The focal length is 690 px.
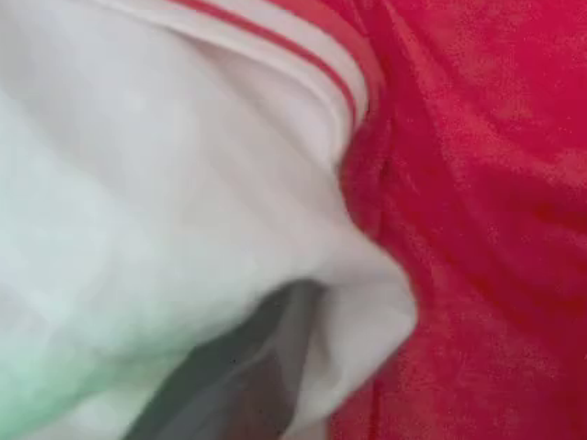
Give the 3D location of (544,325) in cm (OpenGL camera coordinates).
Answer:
(4.3, -1.9, -11.6)

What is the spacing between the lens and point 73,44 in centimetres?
10.1

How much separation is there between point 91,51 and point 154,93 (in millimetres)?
11

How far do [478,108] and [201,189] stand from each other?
60 mm

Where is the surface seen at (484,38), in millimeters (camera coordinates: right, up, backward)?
(38, 37, -135)

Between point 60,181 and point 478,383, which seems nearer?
point 60,181

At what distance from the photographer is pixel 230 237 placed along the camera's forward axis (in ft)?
0.298

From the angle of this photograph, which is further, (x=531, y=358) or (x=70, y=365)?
(x=531, y=358)

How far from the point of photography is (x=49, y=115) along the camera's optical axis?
0.312 feet

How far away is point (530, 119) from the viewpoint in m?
0.128

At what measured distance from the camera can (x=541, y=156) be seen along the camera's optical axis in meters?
0.121

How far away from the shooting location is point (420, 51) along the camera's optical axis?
0.131m

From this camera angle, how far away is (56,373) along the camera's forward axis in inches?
3.55

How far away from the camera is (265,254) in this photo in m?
0.092

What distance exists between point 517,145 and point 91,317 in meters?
0.077

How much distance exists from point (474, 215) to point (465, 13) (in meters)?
0.045

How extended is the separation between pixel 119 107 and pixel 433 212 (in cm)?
5.5

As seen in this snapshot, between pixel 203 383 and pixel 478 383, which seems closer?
pixel 203 383

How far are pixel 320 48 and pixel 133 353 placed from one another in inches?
2.00

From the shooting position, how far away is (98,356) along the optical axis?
0.295ft

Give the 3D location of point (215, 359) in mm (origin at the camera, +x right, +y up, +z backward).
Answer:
(-8, -16, -86)
